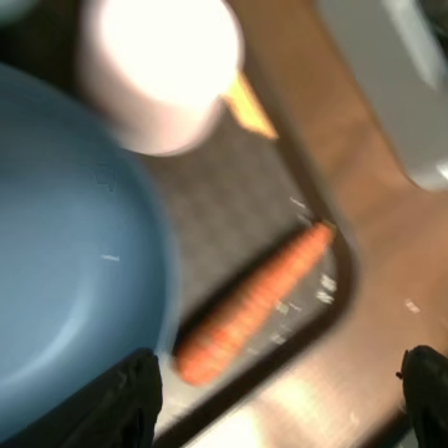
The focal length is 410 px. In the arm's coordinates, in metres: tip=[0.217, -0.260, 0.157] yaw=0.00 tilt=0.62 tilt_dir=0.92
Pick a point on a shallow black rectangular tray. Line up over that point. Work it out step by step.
Shallow black rectangular tray: pixel (247, 217)
Spot straight below the gripper: (170, 285)
Gap right in the picture ≈ 0.047 m
Gap up in the picture ≈ 0.043 m
Picture right, in the arm's axes = (cos(yaw), sin(yaw)) = (cos(0.00), sin(0.00)) = (1.000, 0.000)
Picture up, in the arm's axes = (-sin(yaw), cos(yaw)) = (0.000, 1.000)
Move = gap right · picture right + gap up · picture up = 0.047 · (1.000, 0.000) + 0.043 · (0.000, 1.000) = (0.047, 0.043) m
Goal = tip + move = (0.217, -0.260) + (0.047, 0.043) = (0.264, -0.217) m
Length of the move = √(0.047² + 0.043²) = 0.064 m
Lined up already (within 0.02 m)? 0.064 ≥ 0.02, so no
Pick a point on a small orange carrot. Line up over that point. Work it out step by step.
Small orange carrot: pixel (210, 347)
Spot straight below the gripper: (170, 285)
Gap right in the picture ≈ 0.019 m
Gap up in the picture ≈ -0.032 m
Picture right, in the arm's axes = (cos(yaw), sin(yaw)) = (cos(0.00), sin(0.00)) = (1.000, 0.000)
Picture up, in the arm's axes = (-sin(yaw), cos(yaw)) = (0.000, 1.000)
Move = gap right · picture right + gap up · picture up = 0.019 · (1.000, 0.000) + (-0.032) · (0.000, 1.000) = (0.019, -0.032) m
Goal = tip + move = (0.217, -0.260) + (0.019, -0.032) = (0.236, -0.292) m
Length of the move = √(0.019² + (-0.032)²) = 0.037 m
Lined up already (within 0.02 m)? 0.037 ≥ 0.02, so no
